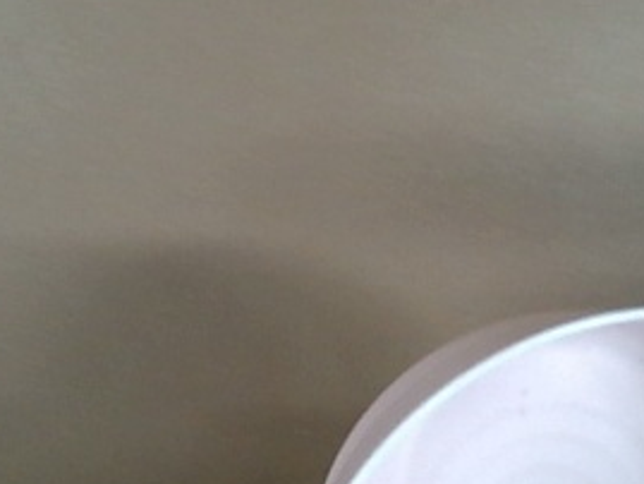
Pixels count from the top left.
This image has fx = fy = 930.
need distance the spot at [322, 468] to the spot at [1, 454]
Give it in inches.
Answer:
Approximately 3.8 in.
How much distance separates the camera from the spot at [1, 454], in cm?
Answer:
That's 27.3 cm.
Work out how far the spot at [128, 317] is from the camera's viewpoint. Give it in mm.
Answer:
It's about 273 mm away.
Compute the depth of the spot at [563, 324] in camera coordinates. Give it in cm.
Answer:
Roughly 15.4 cm from the viewpoint.
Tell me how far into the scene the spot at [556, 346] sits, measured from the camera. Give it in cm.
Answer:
I'd estimate 18.6 cm.
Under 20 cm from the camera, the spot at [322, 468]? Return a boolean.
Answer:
false
